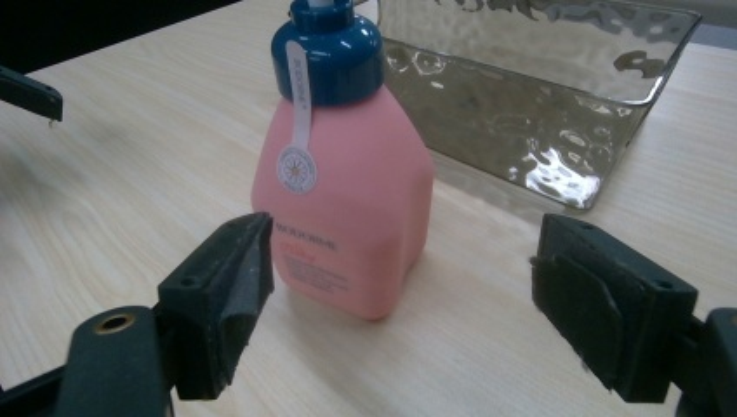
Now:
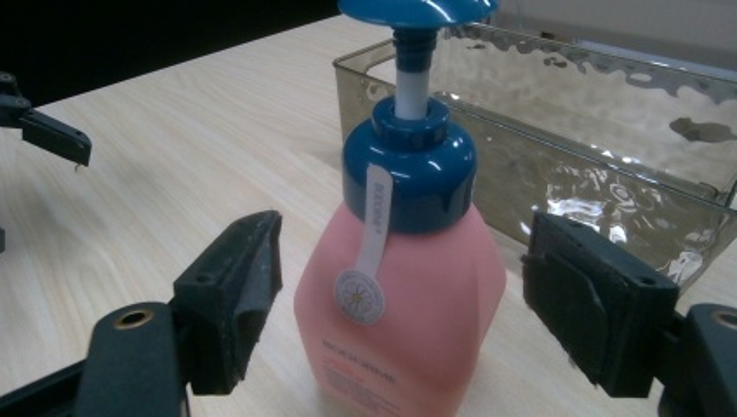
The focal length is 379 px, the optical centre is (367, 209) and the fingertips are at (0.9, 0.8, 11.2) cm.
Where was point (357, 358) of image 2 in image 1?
[304, 234]
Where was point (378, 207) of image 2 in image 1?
[299, 83]
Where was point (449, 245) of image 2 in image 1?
[366, 117]
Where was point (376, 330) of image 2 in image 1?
[313, 197]
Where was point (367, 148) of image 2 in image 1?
[290, 36]
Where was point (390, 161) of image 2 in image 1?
[307, 42]
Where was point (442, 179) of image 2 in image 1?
[352, 56]
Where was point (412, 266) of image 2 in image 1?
[337, 136]
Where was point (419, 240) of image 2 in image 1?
[339, 111]
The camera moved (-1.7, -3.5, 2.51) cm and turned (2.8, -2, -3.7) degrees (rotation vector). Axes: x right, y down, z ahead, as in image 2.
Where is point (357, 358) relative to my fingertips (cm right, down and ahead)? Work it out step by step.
Match in image 1: (304, 234)
Lens distortion: small
Without the rotation = (304, 234) rotated by (-2.8, 2, 3.7) degrees = (315, 249)
Shift in y = 249 - 358 = -109 px
Pixels from centre = 249 - 209 = 40 px
Depth = (focal length · move down - pixels from centre · move ahead) / shift = (379 · (-3.5) - 40 · 2.51) / (-109) = (-1326.5 - 100.4) / (-109) = -1426.9 / (-109) = 13.1 cm
Right of the camera = (x - centre x) · depth / focal length = (357 - 367) · 13.1 / 379 = -0.3 cm
Down from the camera = (y - centre y) · depth / focal length = (358 - 209) · 13.1 / 379 = 5.2 cm
From the fingertips = (right, down, depth) - fingertips = (-0.3, 5.2, 13.1) - (0.9, 0.8, 11.2) = (-1.2, 4.4, 1.9) cm
Between the fingers? no
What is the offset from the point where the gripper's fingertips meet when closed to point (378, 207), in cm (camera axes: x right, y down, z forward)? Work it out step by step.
Match in image 1: (299, 83)
Lens distortion: small
Without the rotation = (299, 83) rotated by (-2.8, 2, 3.7) degrees = (321, 100)
Shift in y = 100 - 207 = -107 px
Pixels from centre = 100 - 209 = -109 px
Depth = (focal length · move down - pixels from centre · move ahead) / shift = (379 · (-3.5) - (-109) · 2.51) / (-107) = (-1326.5 - (-273.59)) / (-107) = -1052.91 / (-107) = 9.8 cm
Right of the camera = (x - centre x) · depth / focal length = (378 - 367) · 9.8 / 379 = 0.3 cm
Down from the camera = (y - centre y) · depth / focal length = (207 - 209) · 9.8 / 379 = -0.1 cm
From the fingertips = (right, down, depth) - fingertips = (0.3, -0.1, 9.8) - (0.9, 0.8, 11.2) = (-0.6, -0.9, -1.4) cm
Between the fingers? maybe
